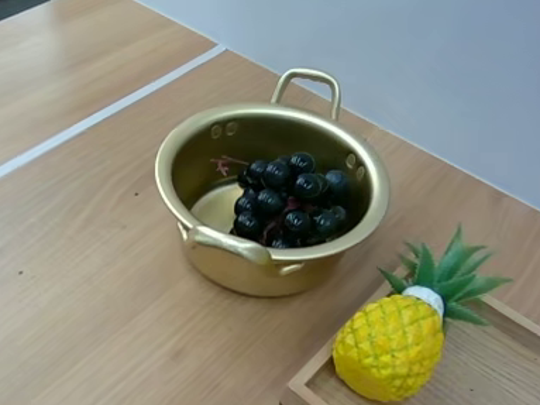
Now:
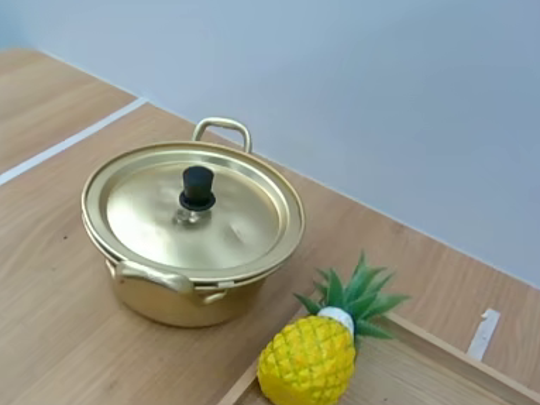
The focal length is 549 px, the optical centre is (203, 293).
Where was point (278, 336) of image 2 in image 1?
[359, 315]
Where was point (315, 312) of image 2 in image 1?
[400, 290]
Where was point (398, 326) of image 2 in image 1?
[492, 310]
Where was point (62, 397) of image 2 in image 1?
[127, 362]
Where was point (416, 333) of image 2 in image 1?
[513, 319]
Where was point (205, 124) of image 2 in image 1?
[290, 76]
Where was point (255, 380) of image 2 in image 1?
[330, 359]
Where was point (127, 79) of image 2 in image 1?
[205, 24]
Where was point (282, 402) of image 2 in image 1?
[358, 386]
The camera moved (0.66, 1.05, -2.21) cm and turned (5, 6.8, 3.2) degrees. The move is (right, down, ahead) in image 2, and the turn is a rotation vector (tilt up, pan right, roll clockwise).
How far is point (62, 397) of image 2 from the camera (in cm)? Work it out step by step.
Match in image 1: (127, 362)
Lens distortion: small
Without the rotation = (127, 362) rotated by (-5, -6.8, -3.2) degrees = (63, 420)
Disparity in y = 420 - 397 = 23 px
Pixels from centre = 420 - 293 = 127 px
Depth = (focal length * move down - pixels from centre * move ahead) / disparity = (549 * 1.05 - 127 * (-2.21)) / 23 = (576.45 - (-280.67)) / 23 = 857.12 / 23 = 37.3 cm
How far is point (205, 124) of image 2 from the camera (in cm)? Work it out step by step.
Match in image 1: (290, 76)
Lens distortion: small
Without the rotation = (290, 76) rotated by (-5, -6.8, -3.2) degrees = (212, 129)
Disparity in x = 212 - 205 = 7 px, too small to triangulate
Depth by eye ~ 47.8 cm
